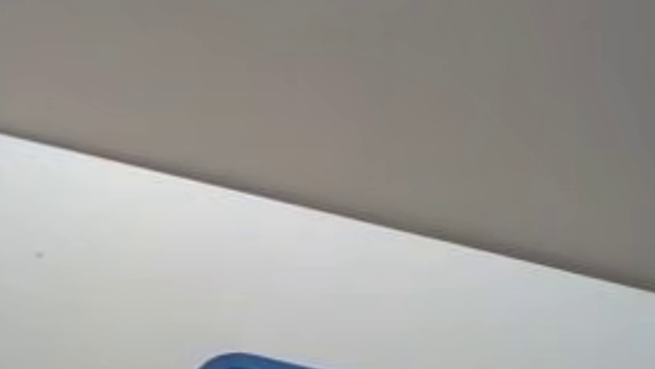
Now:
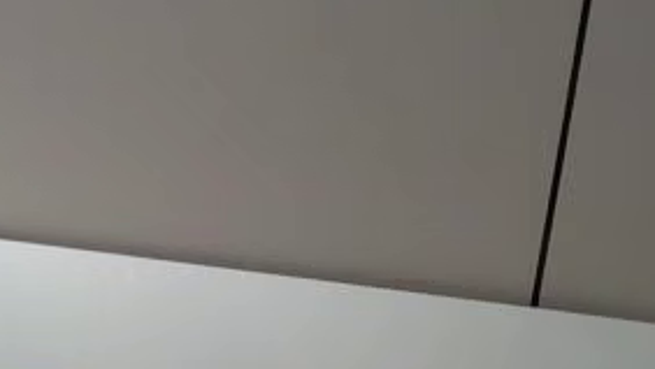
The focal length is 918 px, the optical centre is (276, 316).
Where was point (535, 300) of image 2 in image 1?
out of view
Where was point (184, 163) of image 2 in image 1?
[589, 164]
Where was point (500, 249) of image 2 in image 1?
out of view
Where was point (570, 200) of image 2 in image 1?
out of view
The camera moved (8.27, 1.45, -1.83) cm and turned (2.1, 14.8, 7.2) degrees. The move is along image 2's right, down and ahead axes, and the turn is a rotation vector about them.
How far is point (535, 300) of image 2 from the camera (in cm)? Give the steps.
Same point in image 1: out of view, so can't triangulate
Depth ≈ 53.8 cm
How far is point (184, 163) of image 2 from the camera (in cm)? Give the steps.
Same point in image 1: (589, 164)
Lens distortion: small
With the camera's turn undone = (589, 164) rotated by (-2.1, -14.8, -7.2) degrees = (322, 184)
Parallax in x = 322 - 184 = 138 px
Pixels from centre = 322 - 276 = 46 px
Depth = (focal length × move right - pixels from centre × move ahead) / parallax = (918 × 8.27 - 46 × (-1.83)) / 138 = (7591.86 - (-84.18)) / 138 = 7676.04 / 138 = 55.6 cm
